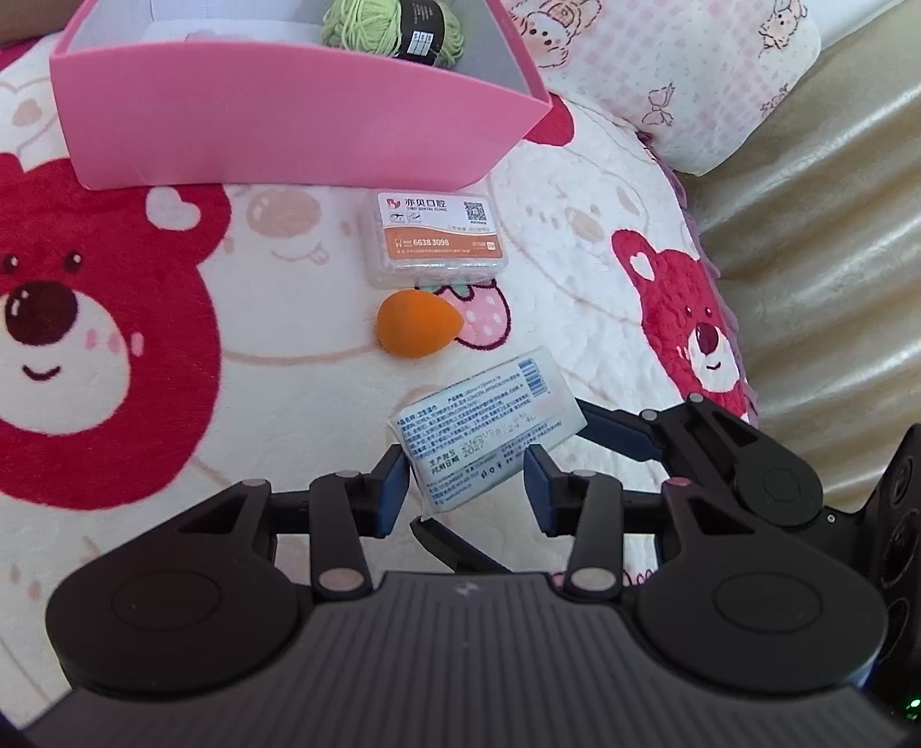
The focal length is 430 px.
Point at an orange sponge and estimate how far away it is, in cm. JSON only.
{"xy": [417, 324], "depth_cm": 23.4}
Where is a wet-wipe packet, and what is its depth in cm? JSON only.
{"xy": [486, 426], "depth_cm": 15.3}
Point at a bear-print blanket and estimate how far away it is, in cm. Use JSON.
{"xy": [173, 357], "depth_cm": 18.5}
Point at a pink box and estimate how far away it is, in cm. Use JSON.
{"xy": [288, 117], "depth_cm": 18.7}
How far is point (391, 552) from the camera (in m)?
0.207
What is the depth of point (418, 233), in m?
0.249
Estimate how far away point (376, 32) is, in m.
0.250
